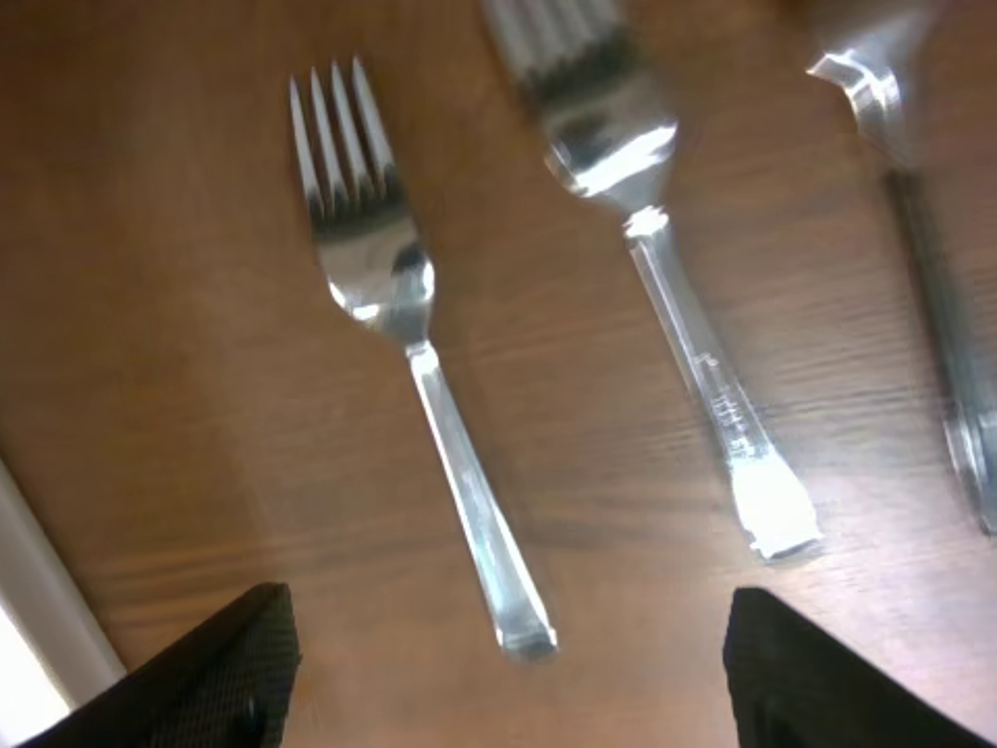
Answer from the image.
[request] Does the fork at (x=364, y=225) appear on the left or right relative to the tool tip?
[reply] left
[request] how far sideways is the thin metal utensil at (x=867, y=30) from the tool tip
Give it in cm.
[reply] right by 8.5 cm
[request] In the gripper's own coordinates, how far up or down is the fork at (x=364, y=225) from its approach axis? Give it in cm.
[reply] up by 3.2 cm
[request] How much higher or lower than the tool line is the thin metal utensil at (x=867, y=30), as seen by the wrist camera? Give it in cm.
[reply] up by 7.9 cm
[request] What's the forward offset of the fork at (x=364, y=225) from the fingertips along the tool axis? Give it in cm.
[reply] about 10.5 cm
